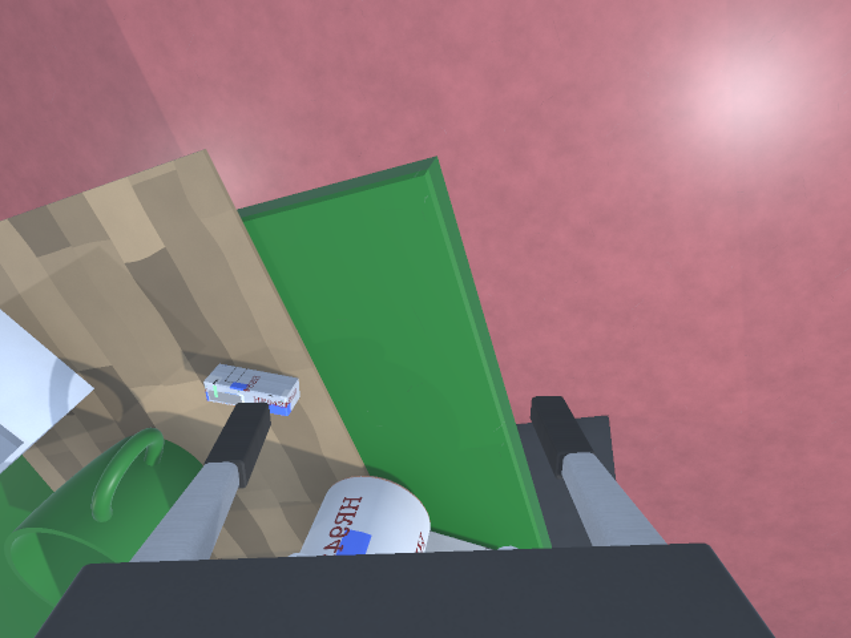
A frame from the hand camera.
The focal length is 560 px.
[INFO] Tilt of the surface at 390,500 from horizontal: 90°
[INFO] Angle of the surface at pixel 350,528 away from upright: 0°
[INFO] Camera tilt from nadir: 33°
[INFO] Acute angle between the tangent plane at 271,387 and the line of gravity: 1°
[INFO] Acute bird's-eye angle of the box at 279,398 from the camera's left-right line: 4°
